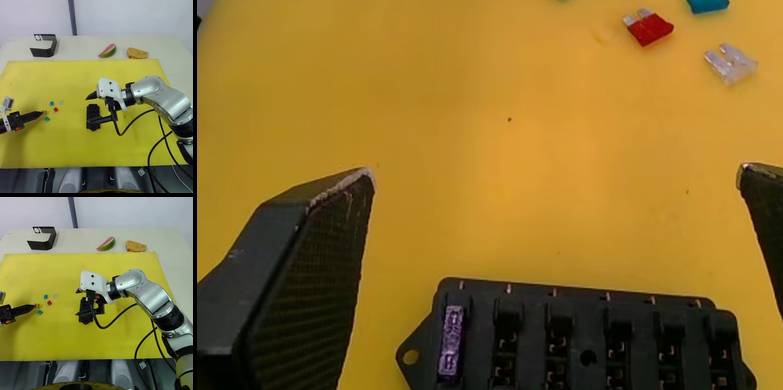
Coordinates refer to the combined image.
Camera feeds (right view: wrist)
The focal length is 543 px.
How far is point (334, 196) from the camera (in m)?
0.083
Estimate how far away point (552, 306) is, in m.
0.156
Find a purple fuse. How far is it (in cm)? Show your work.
Location: (452, 341)
Endpoints: (447, 379), (456, 305)
Apparent span = sqrt((456 - 447)^2 + (379 - 305)^2) = 75 px
Real span: about 1.9 cm
Depth = focal length * real span / apparent span = 543 * 1.9 / 75 = 13.8 cm
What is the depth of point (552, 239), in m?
0.194
